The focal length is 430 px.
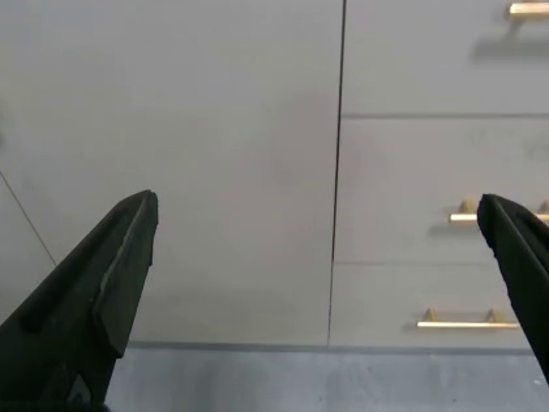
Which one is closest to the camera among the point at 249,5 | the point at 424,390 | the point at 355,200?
the point at 249,5

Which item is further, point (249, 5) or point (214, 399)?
point (214, 399)

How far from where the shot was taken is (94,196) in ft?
1.51

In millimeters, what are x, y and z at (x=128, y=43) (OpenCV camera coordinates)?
(-115, -128, 344)

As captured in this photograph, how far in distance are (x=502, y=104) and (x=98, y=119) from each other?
13.96 inches

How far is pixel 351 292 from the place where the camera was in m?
0.55

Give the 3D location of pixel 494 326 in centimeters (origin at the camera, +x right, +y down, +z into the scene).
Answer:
(29.3, 16.1, 55.2)

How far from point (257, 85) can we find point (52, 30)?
0.539ft

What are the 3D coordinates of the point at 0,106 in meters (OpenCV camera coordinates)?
(-0.246, -0.090, 0.394)

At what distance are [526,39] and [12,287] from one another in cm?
64.5

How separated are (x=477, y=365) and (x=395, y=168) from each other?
18.48 inches

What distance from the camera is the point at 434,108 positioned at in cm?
36.1

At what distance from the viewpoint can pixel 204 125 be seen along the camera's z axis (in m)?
0.39

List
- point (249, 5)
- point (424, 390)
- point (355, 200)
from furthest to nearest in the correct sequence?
point (424, 390) > point (355, 200) > point (249, 5)

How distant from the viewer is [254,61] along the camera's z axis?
1.136 feet

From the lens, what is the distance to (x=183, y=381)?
727mm

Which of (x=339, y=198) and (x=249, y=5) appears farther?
(x=339, y=198)

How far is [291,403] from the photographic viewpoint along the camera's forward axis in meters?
0.68

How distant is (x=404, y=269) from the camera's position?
507mm

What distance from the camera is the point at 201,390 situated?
28.12 inches

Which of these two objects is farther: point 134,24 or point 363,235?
point 363,235

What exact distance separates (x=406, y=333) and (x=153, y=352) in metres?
0.45

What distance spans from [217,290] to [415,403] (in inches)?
14.82
